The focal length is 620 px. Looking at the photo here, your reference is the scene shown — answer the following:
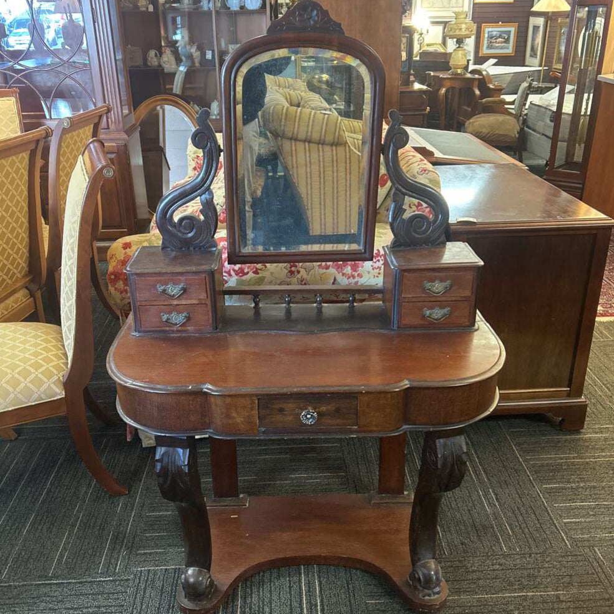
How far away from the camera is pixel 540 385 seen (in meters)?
2.12

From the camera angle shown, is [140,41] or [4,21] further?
[140,41]

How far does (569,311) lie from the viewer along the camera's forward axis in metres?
2.02

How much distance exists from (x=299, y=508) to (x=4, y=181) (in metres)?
1.47

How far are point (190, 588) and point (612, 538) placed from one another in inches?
45.1

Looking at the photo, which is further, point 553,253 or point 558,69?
point 558,69

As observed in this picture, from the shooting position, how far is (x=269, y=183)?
1319 millimetres

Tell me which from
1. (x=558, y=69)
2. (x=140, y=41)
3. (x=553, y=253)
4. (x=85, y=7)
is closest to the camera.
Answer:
(x=553, y=253)

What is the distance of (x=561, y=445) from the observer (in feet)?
6.88

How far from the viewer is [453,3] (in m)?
8.71

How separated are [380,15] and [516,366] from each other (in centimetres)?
176

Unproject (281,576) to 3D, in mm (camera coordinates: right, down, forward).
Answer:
(-68, 703, 1618)

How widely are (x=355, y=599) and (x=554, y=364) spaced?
3.45 ft

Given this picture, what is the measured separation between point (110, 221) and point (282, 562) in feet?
9.28

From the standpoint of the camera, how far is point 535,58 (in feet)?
28.9

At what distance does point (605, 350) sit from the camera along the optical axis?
2.70 m

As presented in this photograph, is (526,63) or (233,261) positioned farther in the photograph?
(526,63)

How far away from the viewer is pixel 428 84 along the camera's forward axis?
7.15 m

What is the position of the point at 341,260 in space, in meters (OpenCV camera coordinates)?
(0.08, -0.10, 1.39)

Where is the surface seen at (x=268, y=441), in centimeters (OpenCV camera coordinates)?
(-14, 47, 217)

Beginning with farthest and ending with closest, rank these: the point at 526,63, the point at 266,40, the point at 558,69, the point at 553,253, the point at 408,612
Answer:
the point at 526,63
the point at 558,69
the point at 553,253
the point at 408,612
the point at 266,40

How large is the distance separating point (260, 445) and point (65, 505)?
2.10ft

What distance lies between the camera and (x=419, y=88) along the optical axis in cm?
558
